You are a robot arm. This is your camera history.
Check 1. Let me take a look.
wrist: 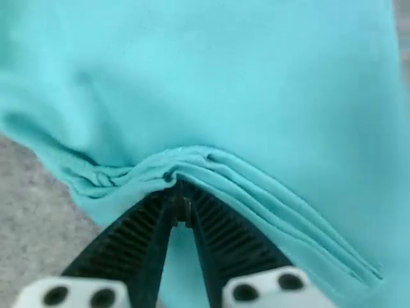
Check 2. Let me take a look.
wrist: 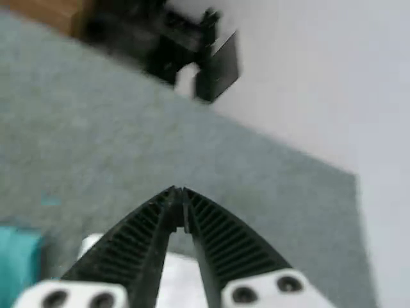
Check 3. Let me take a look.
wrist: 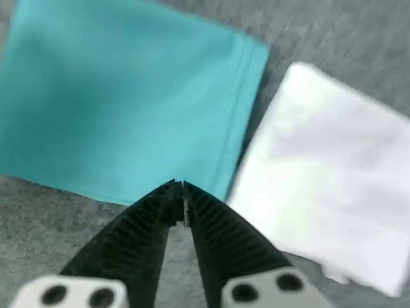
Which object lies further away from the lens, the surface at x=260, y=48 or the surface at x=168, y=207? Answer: the surface at x=260, y=48
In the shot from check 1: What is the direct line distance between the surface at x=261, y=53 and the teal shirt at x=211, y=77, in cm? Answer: 2.0cm
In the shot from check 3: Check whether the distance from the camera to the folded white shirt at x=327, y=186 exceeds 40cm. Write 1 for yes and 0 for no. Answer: 0
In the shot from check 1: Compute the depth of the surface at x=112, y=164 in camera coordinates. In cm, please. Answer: 12.6cm
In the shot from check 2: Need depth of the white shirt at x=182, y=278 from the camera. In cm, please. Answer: 28.3cm
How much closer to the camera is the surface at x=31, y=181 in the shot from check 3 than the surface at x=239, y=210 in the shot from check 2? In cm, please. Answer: 14.6cm
